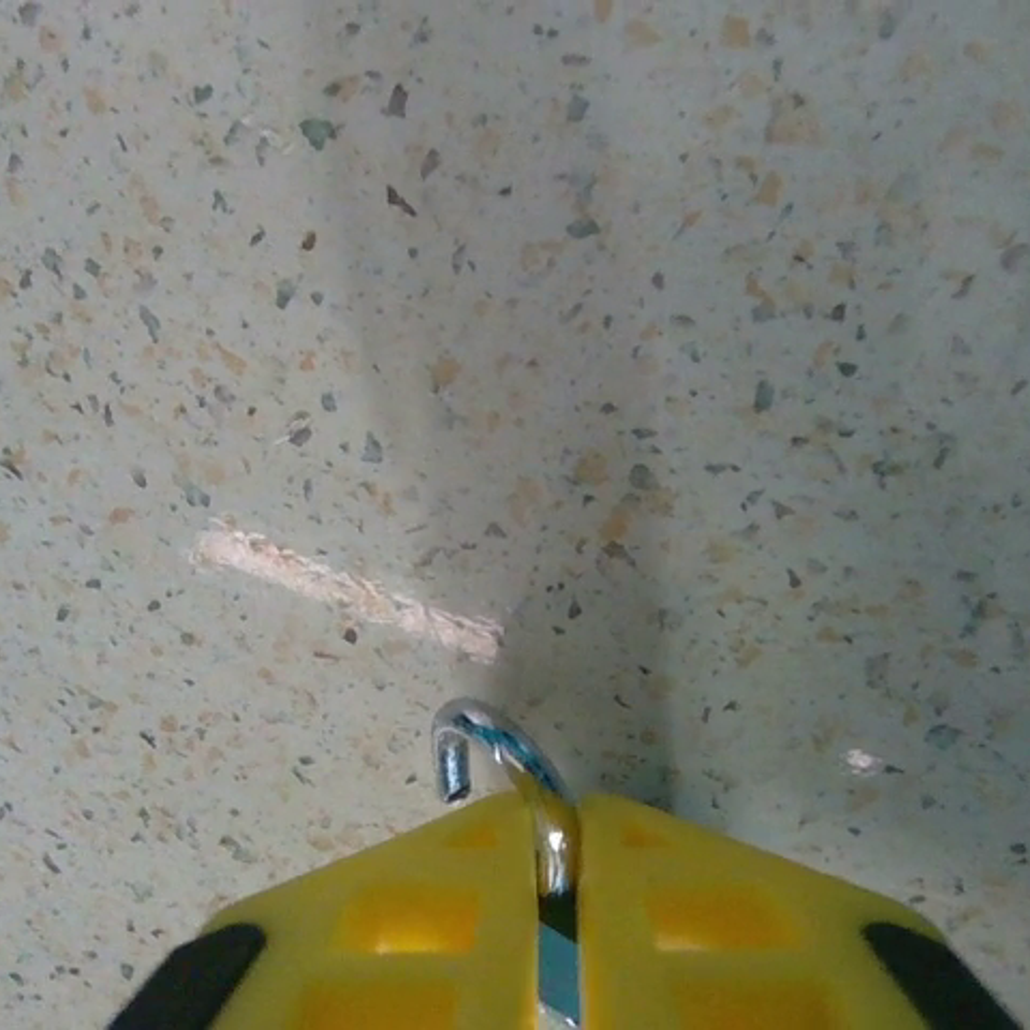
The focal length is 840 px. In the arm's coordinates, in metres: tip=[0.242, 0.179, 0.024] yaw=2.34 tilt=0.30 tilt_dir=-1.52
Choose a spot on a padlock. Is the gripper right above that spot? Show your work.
Padlock: pixel (505, 756)
Going straight down, the gripper lands at: (586, 759)
Error right in the picture ≈ -0.008 m
Error up in the picture ≈ 0.005 m
Picture right, in the arm's axes = (cos(yaw), sin(yaw)) = (cos(2.34), sin(2.34)) = (-0.696, 0.718)
Picture up, in the arm's axes = (-sin(yaw), cos(yaw)) = (-0.718, -0.696)
Move = error right × picture right + error up × picture up = -0.008 × (-0.696, 0.718) + 0.005 × (-0.718, -0.696) = (0.002, -0.009) m
Target = tip + move = (0.242, 0.179) + (0.002, -0.009) = (0.244, 0.170) m
Distance to move = √(0.002² + (-0.009)²) = 0.009 m
Lined up (within 0.02 m)? 0.009 < 0.02, so yes
